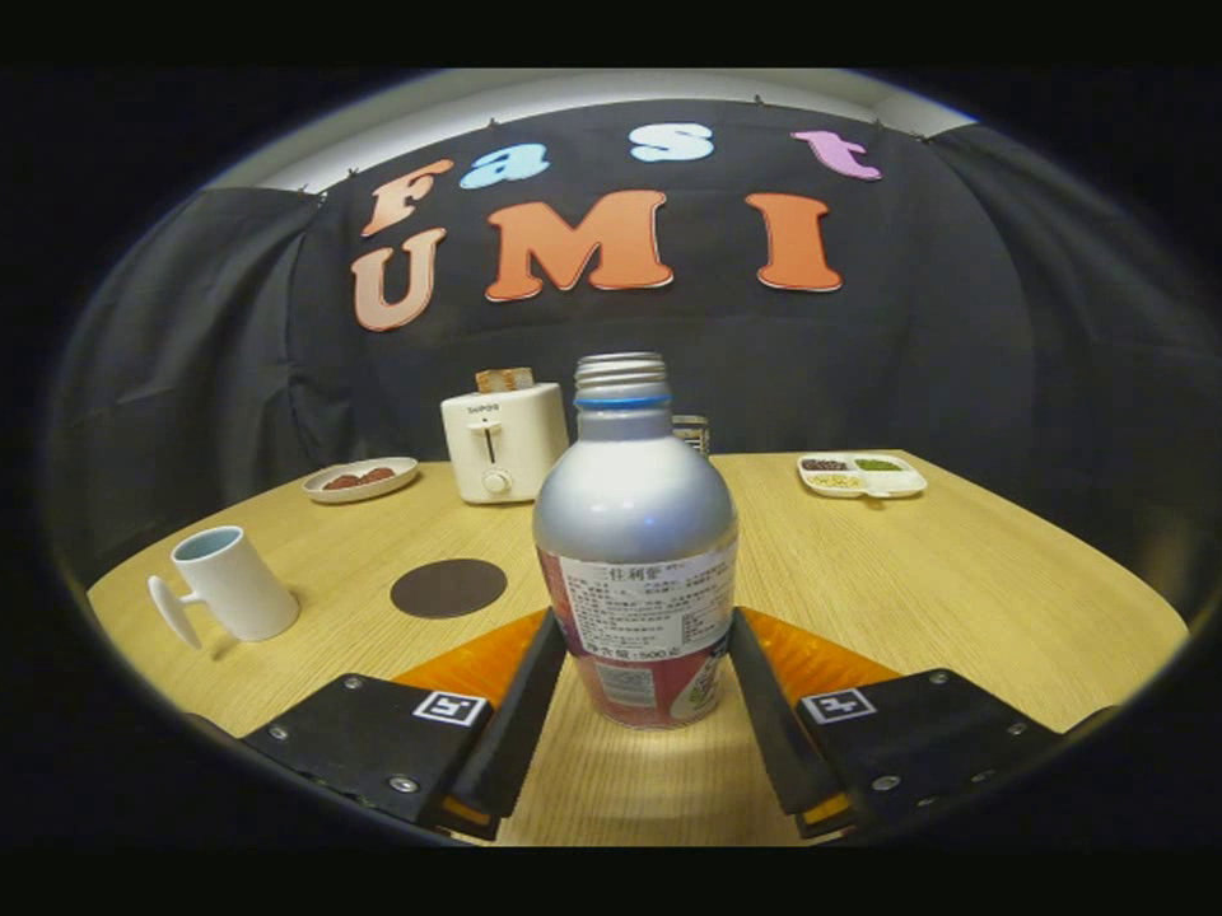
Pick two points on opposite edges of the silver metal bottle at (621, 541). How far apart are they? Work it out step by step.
Physical size ≈ 5.9 cm
Endpoints: (535, 541), (736, 541)
Apparent size = 736 - 535 = 201 px
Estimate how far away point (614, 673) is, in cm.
13.0
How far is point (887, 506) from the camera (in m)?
0.44
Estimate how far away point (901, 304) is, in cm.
72.1
